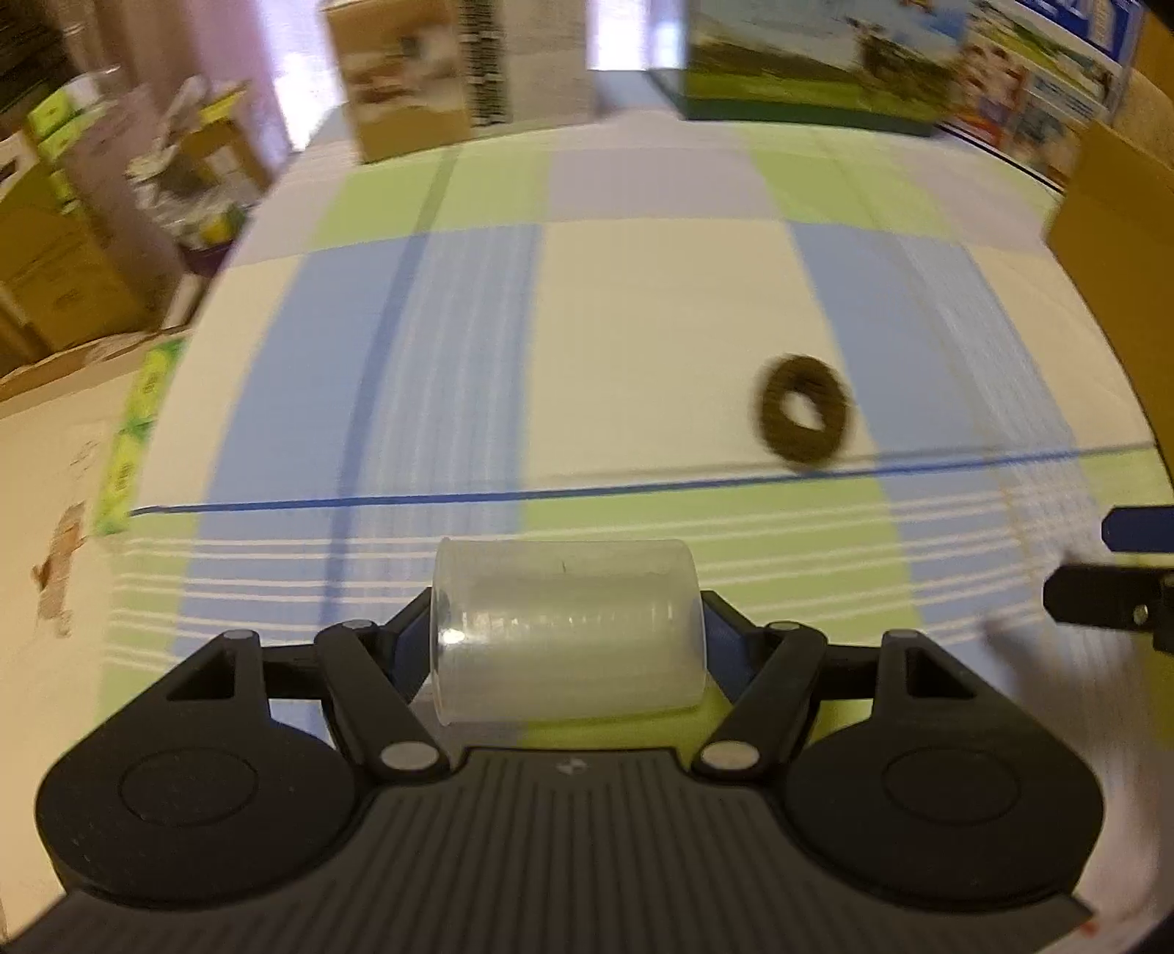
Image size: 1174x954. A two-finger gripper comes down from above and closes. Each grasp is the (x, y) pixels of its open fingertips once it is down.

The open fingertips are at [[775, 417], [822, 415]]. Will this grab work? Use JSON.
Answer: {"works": false, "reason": "too_narrow"}

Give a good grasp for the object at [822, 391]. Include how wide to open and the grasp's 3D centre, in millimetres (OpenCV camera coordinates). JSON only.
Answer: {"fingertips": [[733, 381], [867, 454]], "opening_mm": 64, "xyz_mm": [94, -21, 211]}

